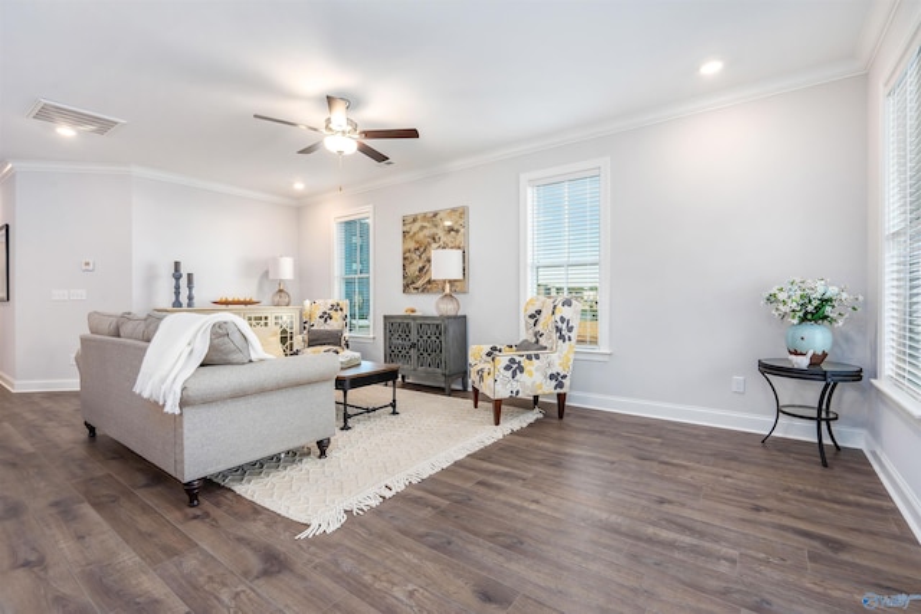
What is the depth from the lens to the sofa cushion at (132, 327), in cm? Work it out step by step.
Opposite edges: (118, 326), (146, 326)
True span parallel to the image plane ≈ 17.7 cm
Apparent span = 146 − 118 = 28 px
Focal length ≈ 440 px
Depth = focal length × true span / apparent span = 440 × 17.7 / 28 = 278.1 cm
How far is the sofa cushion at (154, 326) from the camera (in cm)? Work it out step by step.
Opposite edges: (163, 312), (145, 341)
True span parallel to the image plane ≈ 20.4 cm
Apparent span = √((163 − 145)² + (341 − 312)²) = 34 px
Depth = focal length × true span / apparent span = 440 × 20.4 / 34 = 264.0 cm
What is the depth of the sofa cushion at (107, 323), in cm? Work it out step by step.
Opposite edges: (87, 316), (122, 320)
True span parallel to the image plane ≈ 25.0 cm
Apparent span = √((122 − 87)² + (320 − 316)²) = 35 px
Depth = focal length × true span / apparent span = 440 × 25.0 / 35 = 314.3 cm
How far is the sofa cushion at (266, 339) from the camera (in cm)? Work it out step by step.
Opposite edges: (252, 329), (280, 329)
True span parallel to the image plane ≈ 22.6 cm
Apparent span = 280 − 252 = 28 px
Depth = focal length × true span / apparent span = 440 × 22.6 / 28 = 355.1 cm
